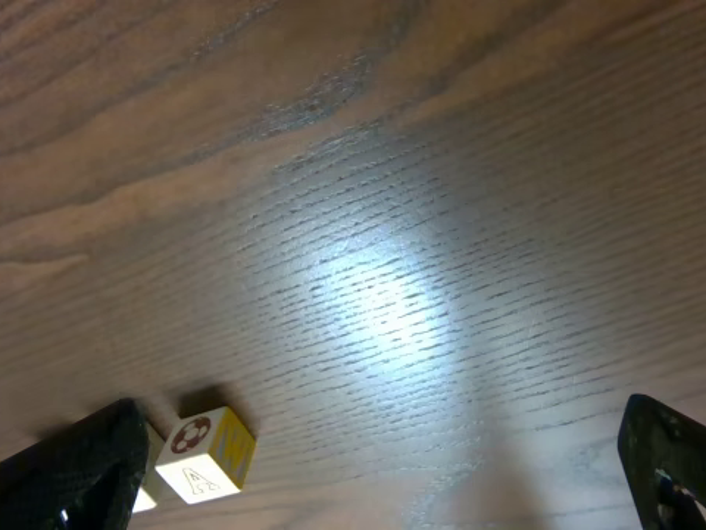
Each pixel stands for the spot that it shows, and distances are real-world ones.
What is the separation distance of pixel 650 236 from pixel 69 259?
238mm

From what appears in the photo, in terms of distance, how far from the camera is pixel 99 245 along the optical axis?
0.668 ft

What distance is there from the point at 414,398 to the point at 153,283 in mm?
130

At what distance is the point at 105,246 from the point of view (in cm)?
20.4

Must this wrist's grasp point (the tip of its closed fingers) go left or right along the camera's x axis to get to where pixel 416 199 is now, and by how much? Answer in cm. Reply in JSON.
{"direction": "right", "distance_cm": 2.0}

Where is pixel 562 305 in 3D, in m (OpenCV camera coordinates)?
(0.088, 0.017, 0.196)

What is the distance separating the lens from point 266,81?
165 mm

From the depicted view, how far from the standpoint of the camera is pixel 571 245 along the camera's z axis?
0.183 meters

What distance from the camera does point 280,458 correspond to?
0.257m

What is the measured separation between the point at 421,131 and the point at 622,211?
82 mm

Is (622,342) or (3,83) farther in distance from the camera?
(622,342)

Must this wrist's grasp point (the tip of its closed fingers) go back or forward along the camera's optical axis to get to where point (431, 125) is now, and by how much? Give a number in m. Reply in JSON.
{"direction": "forward", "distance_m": 0.072}

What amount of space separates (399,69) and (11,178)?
15.7 cm

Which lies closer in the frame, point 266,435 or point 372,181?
point 372,181

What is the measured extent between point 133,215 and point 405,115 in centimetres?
11.5

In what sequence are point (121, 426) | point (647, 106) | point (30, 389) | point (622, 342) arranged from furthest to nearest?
point (30, 389)
point (622, 342)
point (647, 106)
point (121, 426)

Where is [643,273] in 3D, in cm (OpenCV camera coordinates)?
(11.6, 0.3, 18.5)

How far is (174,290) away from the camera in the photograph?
0.211 m

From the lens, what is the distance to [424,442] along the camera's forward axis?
242 millimetres

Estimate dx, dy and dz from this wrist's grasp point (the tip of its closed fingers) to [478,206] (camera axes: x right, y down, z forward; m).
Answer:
(0.044, -0.056, 0.084)

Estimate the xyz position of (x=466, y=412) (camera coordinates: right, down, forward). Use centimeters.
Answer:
(5.5, 7.2, 22.9)

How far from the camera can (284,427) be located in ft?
0.806

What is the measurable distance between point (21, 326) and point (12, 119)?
0.100 metres

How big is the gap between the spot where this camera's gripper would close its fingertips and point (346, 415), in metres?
0.149

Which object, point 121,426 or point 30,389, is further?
point 30,389

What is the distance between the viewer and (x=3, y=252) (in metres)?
0.210

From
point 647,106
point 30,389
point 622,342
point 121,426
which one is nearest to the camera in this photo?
point 121,426
